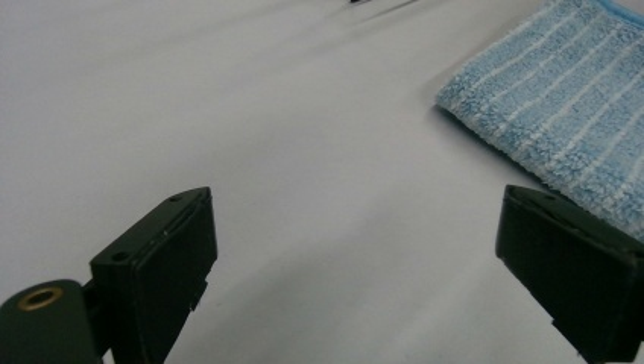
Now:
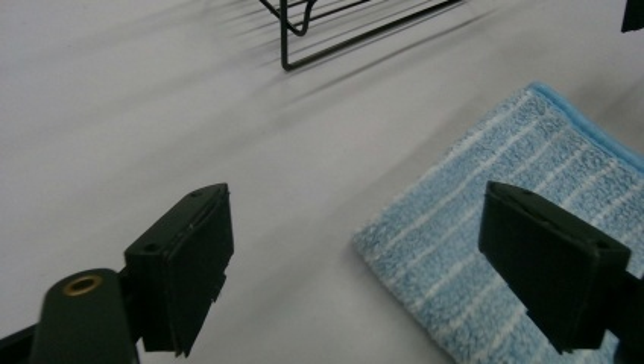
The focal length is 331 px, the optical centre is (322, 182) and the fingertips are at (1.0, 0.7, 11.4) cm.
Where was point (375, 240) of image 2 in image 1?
[460, 87]
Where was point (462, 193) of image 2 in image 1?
[522, 61]
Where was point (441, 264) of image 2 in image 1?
[515, 101]
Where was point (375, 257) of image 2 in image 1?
[462, 100]
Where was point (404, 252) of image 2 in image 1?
[485, 92]
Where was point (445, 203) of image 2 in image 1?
[510, 65]
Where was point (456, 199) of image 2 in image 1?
[518, 64]
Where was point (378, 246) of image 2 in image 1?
[464, 91]
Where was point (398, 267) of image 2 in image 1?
[482, 103]
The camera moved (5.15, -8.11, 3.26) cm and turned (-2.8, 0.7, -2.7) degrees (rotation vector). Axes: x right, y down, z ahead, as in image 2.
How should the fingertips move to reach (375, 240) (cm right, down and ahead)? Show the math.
Same point in image 1: (460, 87)
Lens distortion: small
Without the rotation = (460, 87) rotated by (2.8, -0.7, 2.7) degrees = (462, 76)
Shift in y = 76 - 240 = -164 px
Pixels from centre = 76 - 182 = -106 px
Depth = (focal length * move down - pixels from centre * move ahead) / shift = (331 * (-8.11) - (-106) * 3.26) / (-164) = (-2684.41 - (-345.56)) / (-164) = -2338.85 / (-164) = 14.3 cm
Right of the camera = (x - centre x) * depth / focal length = (375 - 322) * 14.3 / 331 = 2.3 cm
Down from the camera = (y - centre y) * depth / focal length = (240 - 182) * 14.3 / 331 = 2.5 cm
Offset = (right, down, depth) - fingertips = (2.3, 2.5, 14.3) - (1.0, 0.7, 11.4) = (1.3, 1.8, 2.9) cm
Is that point where the fingertips would close? no
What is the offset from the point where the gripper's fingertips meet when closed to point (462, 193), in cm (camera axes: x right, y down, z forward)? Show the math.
Same point in image 1: (522, 61)
Lens distortion: small
Without the rotation = (522, 61) rotated by (2.8, -0.7, 2.7) degrees = (526, 53)
Shift in y = 53 - 193 = -140 px
Pixels from centre = 53 - 182 = -129 px
Depth = (focal length * move down - pixels from centre * move ahead) / shift = (331 * (-8.11) - (-129) * 3.26) / (-140) = (-2684.41 - (-420.54)) / (-140) = -2263.87 / (-140) = 16.2 cm
Right of the camera = (x - centre x) * depth / focal length = (462 - 322) * 16.2 / 331 = 6.9 cm
Down from the camera = (y - centre y) * depth / focal length = (193 - 182) * 16.2 / 331 = 0.5 cm
Offset = (right, down, depth) - fingertips = (6.9, 0.5, 16.2) - (1.0, 0.7, 11.4) = (5.9, -0.2, 4.8) cm
Is that point where the fingertips would close? no
